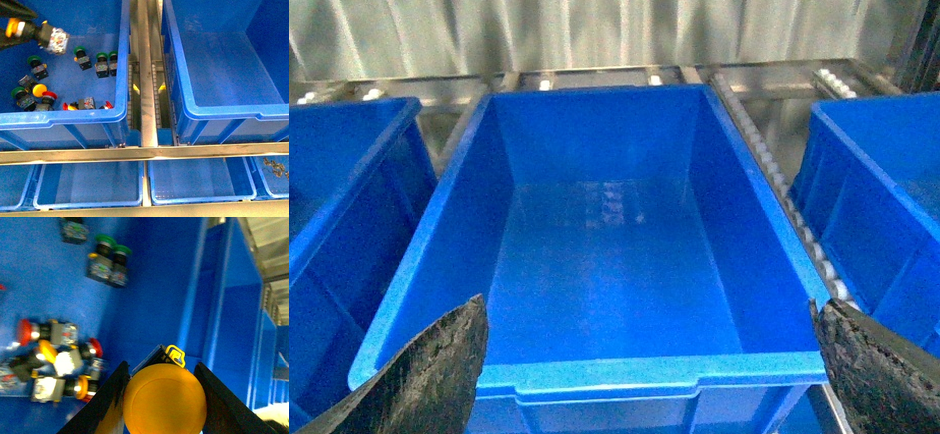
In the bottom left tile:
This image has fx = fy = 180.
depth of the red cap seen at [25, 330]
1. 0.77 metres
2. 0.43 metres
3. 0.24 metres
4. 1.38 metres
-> 3
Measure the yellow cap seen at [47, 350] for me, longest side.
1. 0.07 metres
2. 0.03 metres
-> 2
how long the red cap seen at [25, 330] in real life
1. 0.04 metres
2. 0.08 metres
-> 1
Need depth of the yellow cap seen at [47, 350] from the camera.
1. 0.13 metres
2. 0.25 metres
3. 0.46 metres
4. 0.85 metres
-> 2
